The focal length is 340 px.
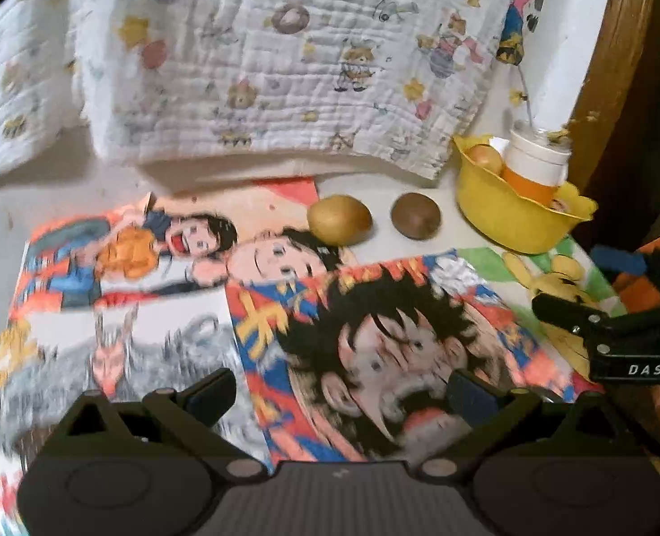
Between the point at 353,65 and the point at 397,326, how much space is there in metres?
0.273

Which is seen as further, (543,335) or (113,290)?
(543,335)

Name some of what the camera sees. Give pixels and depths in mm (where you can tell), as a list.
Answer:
- cartoon-print mat [258,312]: 274 mm
- brown fruit [415,215]: 368 mm
- wooden post [608,70]
- yellow bowl [509,218]: 358 mm
- yellow-green fruit [339,218]: 326 mm

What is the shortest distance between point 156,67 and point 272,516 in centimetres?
30.7

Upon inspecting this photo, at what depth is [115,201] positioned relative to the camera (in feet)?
1.085

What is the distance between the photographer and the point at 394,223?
387mm

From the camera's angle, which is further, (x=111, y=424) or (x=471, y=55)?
(x=471, y=55)

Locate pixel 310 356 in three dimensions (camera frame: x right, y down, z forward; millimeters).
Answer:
(-16, 69, 253)

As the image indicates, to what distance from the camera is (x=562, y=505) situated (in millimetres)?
36

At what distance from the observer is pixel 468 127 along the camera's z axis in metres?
0.429

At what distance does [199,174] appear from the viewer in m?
0.338

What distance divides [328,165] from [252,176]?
0.096m

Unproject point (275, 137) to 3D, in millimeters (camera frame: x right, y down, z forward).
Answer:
(-59, -141, 336)

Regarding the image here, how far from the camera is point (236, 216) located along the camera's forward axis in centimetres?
37.0

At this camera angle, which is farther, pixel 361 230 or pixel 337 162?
pixel 337 162

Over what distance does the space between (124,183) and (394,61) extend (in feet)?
1.091

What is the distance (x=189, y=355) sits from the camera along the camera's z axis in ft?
0.765

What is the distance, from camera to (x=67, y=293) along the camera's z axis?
244mm
